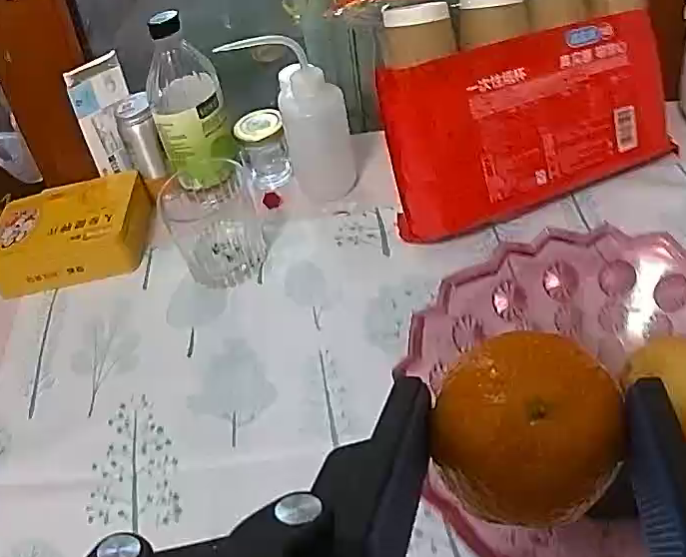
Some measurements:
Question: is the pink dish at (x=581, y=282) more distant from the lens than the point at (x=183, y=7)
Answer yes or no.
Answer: no

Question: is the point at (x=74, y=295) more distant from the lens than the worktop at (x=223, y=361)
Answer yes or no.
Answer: yes

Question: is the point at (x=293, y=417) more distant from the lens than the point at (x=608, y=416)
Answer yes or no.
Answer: yes

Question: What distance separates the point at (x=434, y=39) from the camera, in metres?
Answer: 0.455

